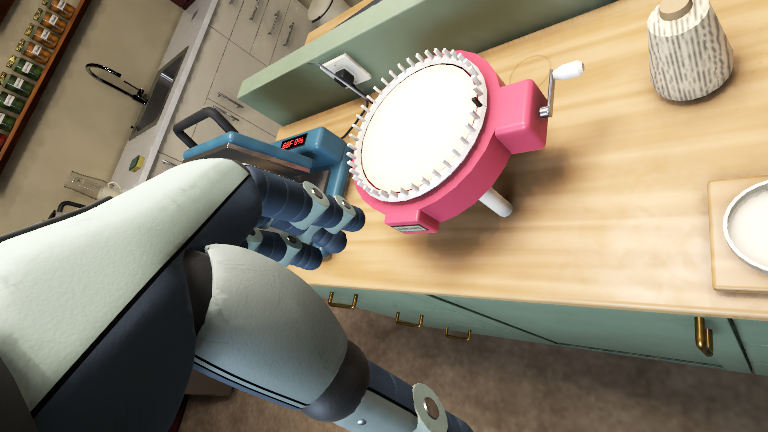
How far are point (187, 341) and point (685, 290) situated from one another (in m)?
0.512

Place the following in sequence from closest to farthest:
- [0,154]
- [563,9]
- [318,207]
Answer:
1. [318,207]
2. [563,9]
3. [0,154]

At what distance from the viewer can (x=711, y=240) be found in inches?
16.60

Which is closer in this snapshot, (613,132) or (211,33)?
(613,132)

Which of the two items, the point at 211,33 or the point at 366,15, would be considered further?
the point at 211,33

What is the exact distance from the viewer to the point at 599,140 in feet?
1.817

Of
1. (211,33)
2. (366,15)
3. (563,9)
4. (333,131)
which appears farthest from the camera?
(211,33)

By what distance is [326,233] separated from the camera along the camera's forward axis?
18.3cm

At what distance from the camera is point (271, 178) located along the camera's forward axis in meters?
0.129

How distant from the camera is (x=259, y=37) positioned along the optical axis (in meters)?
2.699

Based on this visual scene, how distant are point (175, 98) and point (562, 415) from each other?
2.330m

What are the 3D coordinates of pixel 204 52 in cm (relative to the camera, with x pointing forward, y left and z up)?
(241.6, 106.4, 96.9)

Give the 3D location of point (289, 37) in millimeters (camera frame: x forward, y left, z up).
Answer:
(2826, 655, 1237)

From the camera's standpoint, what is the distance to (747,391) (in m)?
1.024

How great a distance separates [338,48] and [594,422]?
49.42 inches

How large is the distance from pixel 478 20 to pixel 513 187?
309 mm

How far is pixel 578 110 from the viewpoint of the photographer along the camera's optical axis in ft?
1.937

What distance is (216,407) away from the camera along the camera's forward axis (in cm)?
251.3

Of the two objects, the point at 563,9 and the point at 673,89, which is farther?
the point at 563,9

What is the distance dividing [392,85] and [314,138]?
0.261m

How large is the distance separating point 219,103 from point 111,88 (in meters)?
0.732

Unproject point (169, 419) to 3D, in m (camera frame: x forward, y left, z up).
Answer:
(0.065, 0.034, -0.033)

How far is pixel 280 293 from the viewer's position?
3.16 inches
